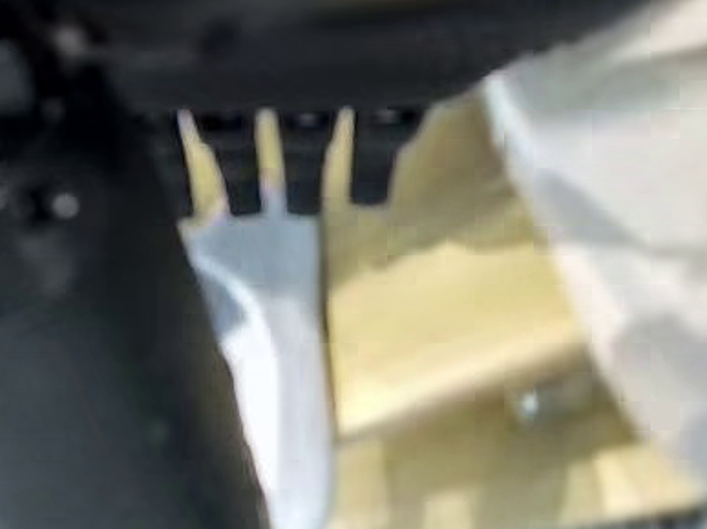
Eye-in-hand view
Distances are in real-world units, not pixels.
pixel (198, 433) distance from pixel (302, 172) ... 0.08 meters
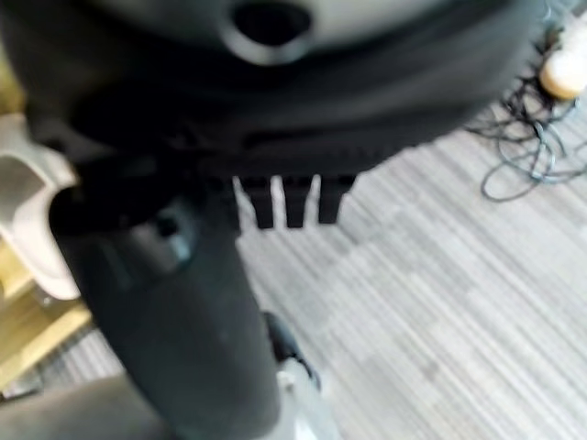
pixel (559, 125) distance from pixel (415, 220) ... 0.38 meters
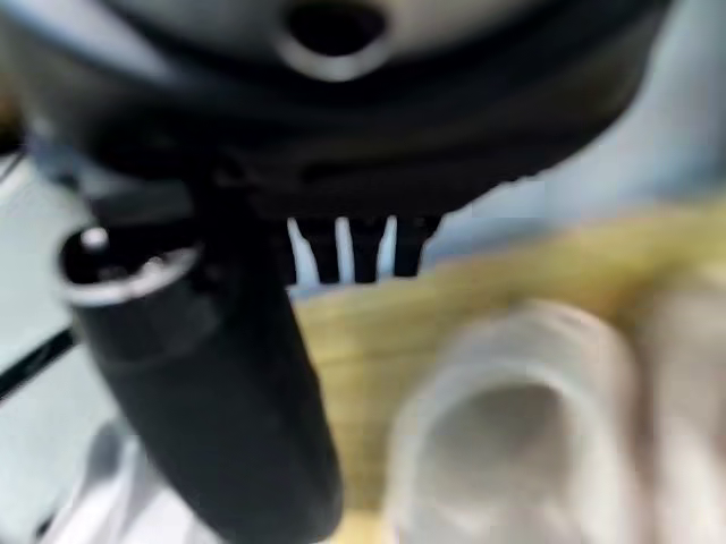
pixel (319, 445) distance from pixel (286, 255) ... 0.05 meters
